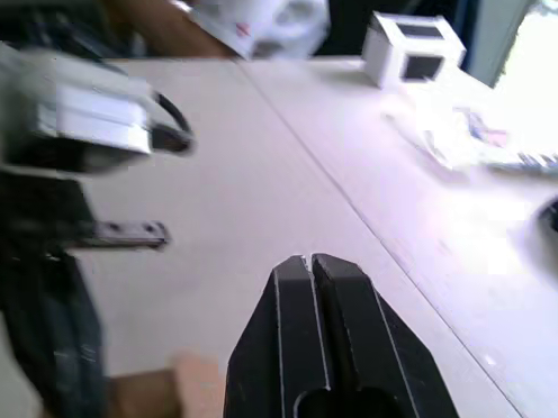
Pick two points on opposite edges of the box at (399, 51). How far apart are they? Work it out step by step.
True size ≈ 13.9 cm
Edge pixels: (364, 49), (462, 56)
Size in the image = sqrt((462 - 364)^2 + (56 - 49)^2) = 98 px
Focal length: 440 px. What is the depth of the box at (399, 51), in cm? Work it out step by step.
Distance from the camera = focal length * true size / size in the image = 440 * 13.9 / 98 = 62.4 cm
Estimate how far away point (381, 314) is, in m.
0.069
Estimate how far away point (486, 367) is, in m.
0.272
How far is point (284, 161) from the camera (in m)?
0.435
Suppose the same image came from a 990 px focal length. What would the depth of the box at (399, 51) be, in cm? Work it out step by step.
Distance from the camera = focal length * true size / size in the image = 990 * 13.9 / 98 = 140.4 cm
